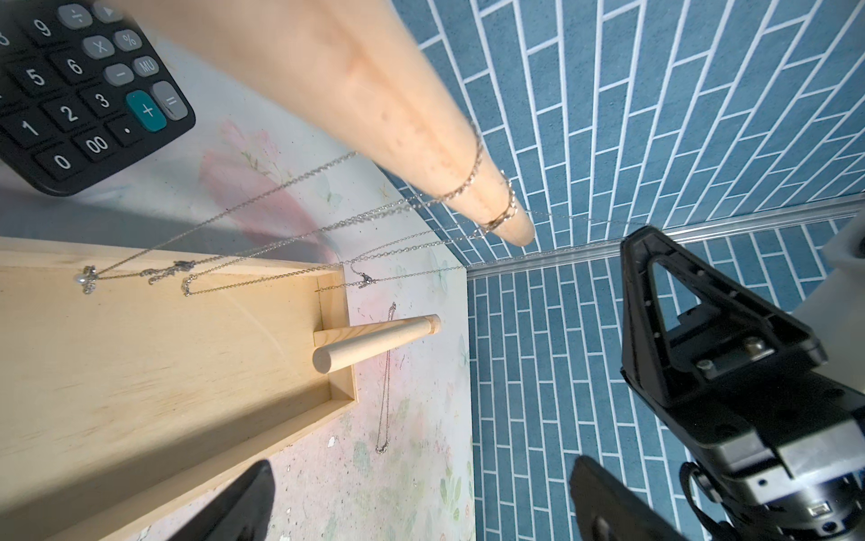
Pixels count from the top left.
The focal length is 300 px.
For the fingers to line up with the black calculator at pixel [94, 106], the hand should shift 8 inches to the left.
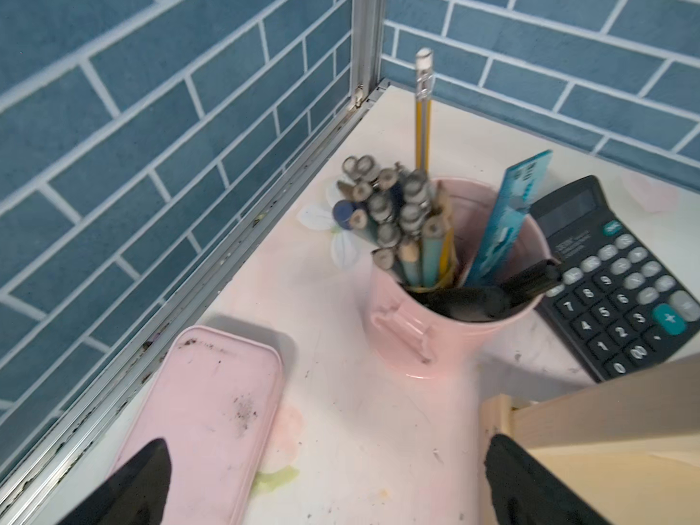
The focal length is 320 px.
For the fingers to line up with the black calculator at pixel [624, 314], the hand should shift 9 inches to the right.
